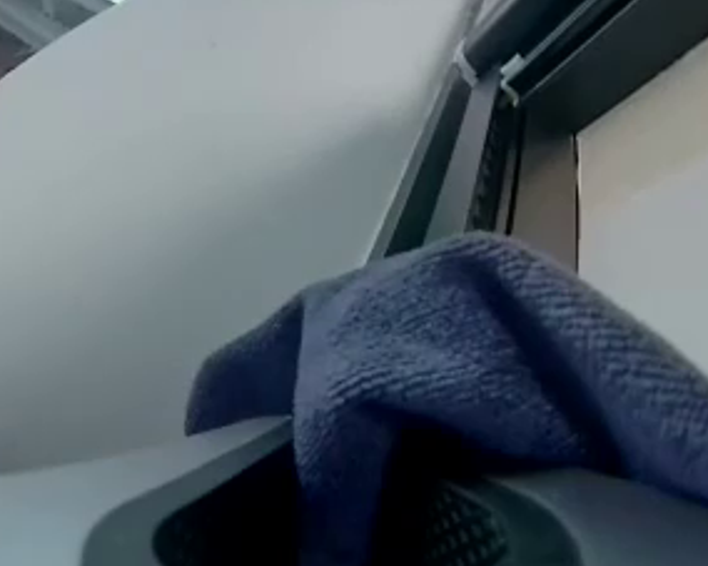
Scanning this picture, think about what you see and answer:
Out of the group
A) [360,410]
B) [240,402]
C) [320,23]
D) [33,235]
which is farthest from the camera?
[320,23]

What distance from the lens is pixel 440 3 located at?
0.455m

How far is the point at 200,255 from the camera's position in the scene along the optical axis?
21.0 centimetres

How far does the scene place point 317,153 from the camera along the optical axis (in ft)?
0.881

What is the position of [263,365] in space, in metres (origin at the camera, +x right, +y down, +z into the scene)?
(-0.028, 0.025, 0.113)

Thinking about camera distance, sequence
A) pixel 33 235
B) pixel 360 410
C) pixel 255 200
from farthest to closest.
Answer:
1. pixel 255 200
2. pixel 33 235
3. pixel 360 410

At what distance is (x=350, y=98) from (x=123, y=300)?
0.784 ft

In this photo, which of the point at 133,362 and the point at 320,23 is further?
the point at 320,23

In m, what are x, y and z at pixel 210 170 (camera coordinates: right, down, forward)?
(-0.093, -0.072, 0.226)

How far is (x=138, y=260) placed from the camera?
193mm

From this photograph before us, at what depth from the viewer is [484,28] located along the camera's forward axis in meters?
0.251

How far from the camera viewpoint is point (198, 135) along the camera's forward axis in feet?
0.751

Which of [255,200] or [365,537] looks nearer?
[365,537]

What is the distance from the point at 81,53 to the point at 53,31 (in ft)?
6.827

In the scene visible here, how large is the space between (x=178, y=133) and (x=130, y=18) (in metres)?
0.125

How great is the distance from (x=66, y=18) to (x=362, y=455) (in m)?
2.376

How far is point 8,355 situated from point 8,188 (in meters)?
0.096

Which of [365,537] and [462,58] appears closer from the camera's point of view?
[365,537]

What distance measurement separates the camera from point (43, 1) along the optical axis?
1.277 meters

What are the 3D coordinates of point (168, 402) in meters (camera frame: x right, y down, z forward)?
(-0.094, 0.063, 0.178)

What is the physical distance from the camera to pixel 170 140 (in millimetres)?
219

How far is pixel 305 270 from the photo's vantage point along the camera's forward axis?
0.236 m

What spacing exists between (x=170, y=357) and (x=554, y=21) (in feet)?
1.093
